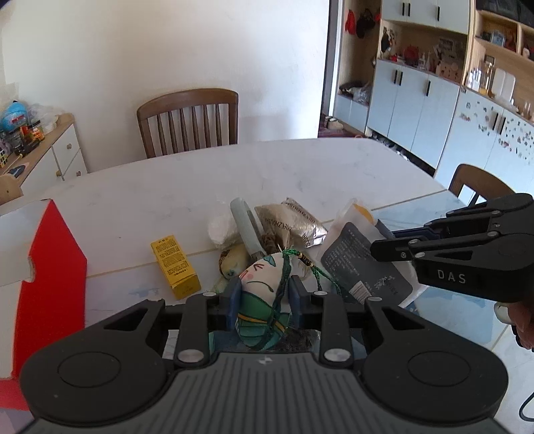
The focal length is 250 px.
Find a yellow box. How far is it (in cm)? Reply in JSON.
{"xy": [175, 265], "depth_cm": 25.0}
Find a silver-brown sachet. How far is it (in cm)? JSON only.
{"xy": [290, 220], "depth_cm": 29.5}
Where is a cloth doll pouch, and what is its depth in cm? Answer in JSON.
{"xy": [258, 277], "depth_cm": 14.3}
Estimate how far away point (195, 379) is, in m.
0.050
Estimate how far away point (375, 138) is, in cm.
241.1
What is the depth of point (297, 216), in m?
0.302
